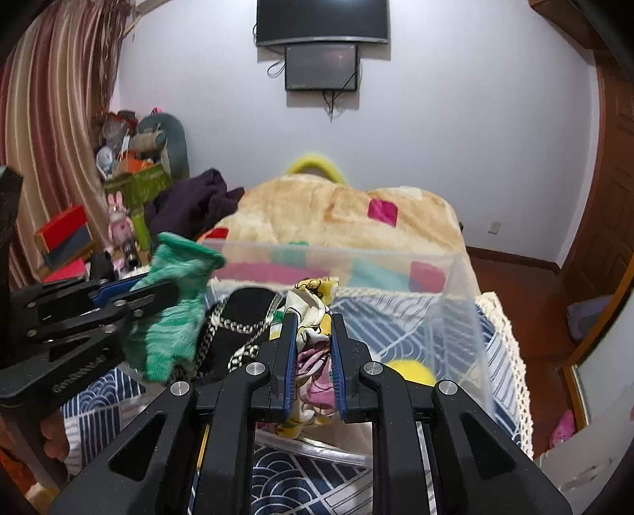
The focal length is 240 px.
### From the camera's point of view, which is nearer: the beige patchwork blanket at <349, 217> or point <398, 103>? Reply in plain English.
The beige patchwork blanket at <349, 217>, it seems.

### From the camera's point of view, which is nearer: point <298, 125> or the dark purple garment at <194, 205>? Reply in plain English.
The dark purple garment at <194, 205>, it seems.

### From the camera's point of view, which is nearer: point <380, 344> or point <149, 112>? Reply in plain English.
Point <380, 344>, it seems.

### From the camera's point of view, which is nearer: point <134, 140> or point <351, 259>? Reply in plain English.
Point <351, 259>, it seems.

### Tell me how far into the scene point <249, 176> sits, measured from the camera. Measure in meters. Reply in plain English.
Looks like 1.492 m.

